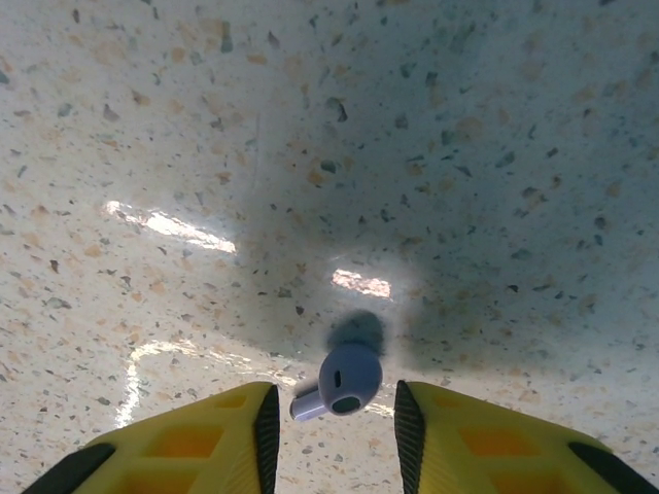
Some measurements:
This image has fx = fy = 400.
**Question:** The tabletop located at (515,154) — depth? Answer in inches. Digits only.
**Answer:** 2.8

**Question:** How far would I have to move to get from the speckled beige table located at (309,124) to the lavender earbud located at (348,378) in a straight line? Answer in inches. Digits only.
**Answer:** 2.1

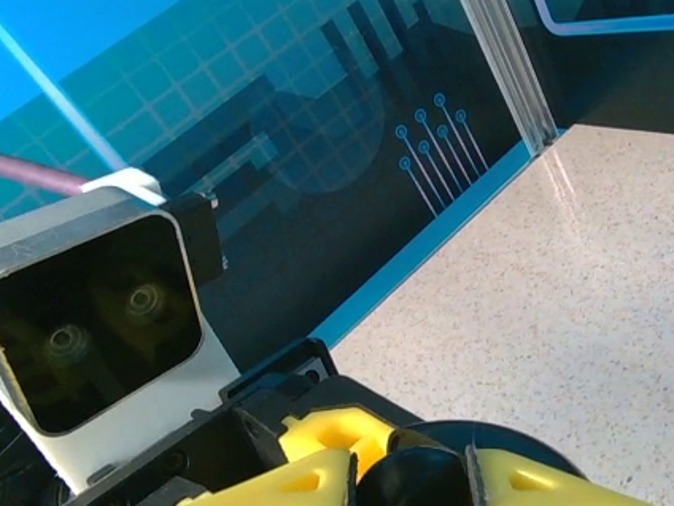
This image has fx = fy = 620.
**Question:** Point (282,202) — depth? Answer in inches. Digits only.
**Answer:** 30.8

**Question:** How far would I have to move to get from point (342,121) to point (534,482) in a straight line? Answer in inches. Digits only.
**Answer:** 29.2

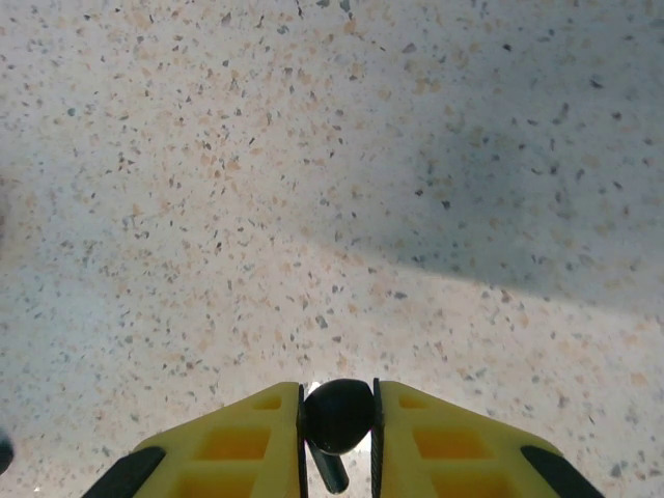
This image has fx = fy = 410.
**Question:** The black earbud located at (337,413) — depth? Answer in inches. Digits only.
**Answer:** 3.3

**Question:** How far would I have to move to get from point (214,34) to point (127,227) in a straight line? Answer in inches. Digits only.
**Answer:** 3.0

